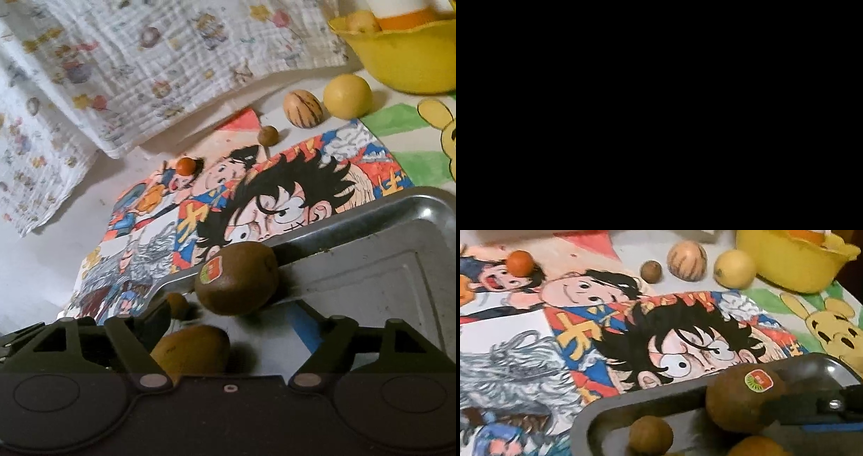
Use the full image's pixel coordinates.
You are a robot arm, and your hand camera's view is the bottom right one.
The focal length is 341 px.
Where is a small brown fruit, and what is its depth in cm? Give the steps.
Position in the image: (650, 436)
Opposite edges: (628, 437), (673, 437)
Size in the image = 673 - 628 = 45 px
Real size ≈ 3.0 cm
Distance from the camera = focal length × real size / size in the image = 341 × 3.0 / 45 = 22.7 cm
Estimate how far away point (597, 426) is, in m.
0.236
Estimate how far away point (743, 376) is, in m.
0.233
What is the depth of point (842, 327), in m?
0.434
